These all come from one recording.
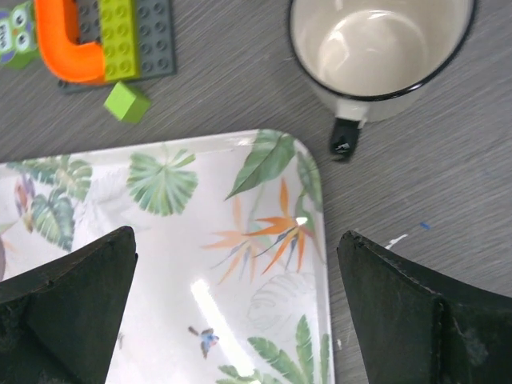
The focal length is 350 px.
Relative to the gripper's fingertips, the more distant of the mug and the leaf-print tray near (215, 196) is the mug.
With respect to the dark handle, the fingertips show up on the left side of the frame.
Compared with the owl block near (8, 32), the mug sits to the right in the photo.
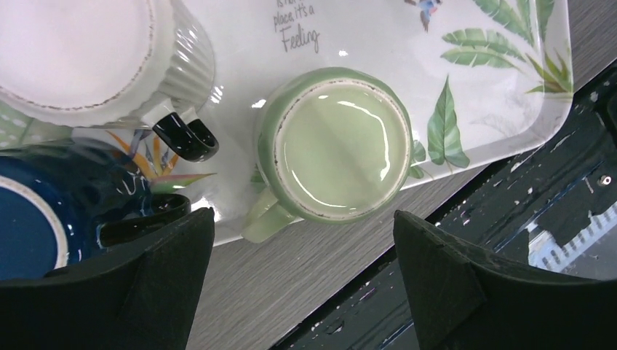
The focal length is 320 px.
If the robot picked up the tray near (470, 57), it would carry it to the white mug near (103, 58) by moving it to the left in the frame.
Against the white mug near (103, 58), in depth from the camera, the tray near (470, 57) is farther.
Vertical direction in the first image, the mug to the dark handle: down.
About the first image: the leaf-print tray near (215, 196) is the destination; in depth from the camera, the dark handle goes farther
